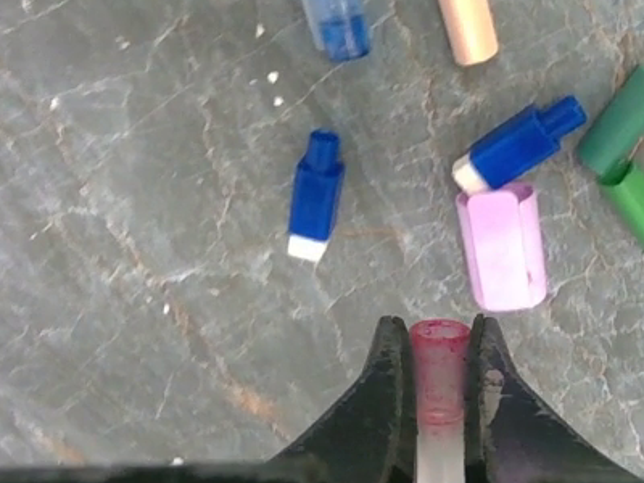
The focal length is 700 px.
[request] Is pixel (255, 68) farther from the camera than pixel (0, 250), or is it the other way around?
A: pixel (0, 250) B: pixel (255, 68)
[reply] A: pixel (0, 250)
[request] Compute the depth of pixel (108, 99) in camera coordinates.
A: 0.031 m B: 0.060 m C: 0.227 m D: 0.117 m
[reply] C: 0.227 m
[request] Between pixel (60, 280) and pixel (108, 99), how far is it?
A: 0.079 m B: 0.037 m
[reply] A: 0.079 m
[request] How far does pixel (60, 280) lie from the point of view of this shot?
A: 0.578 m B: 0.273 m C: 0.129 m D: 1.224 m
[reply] B: 0.273 m
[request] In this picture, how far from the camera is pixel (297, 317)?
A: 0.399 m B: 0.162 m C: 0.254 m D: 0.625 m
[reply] C: 0.254 m
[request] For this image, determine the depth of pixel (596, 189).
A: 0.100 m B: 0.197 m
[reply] B: 0.197 m
